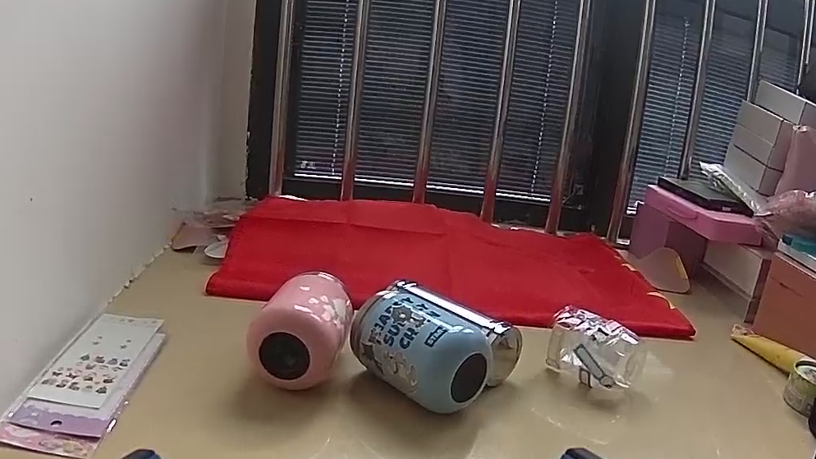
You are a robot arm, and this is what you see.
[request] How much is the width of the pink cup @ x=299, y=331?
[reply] About 7.5 cm
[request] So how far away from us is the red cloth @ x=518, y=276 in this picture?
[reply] About 84.2 cm
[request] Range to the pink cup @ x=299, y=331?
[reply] About 51.7 cm
